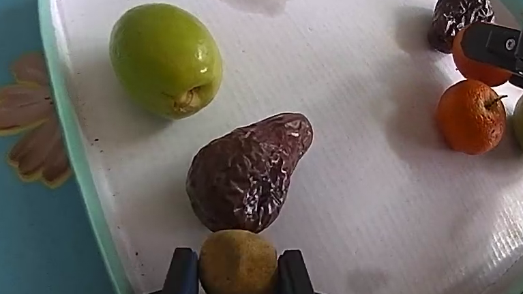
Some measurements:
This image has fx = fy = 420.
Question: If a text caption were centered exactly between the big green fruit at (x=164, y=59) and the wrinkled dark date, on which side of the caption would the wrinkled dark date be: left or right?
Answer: right

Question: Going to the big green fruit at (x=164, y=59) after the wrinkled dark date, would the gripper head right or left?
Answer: left

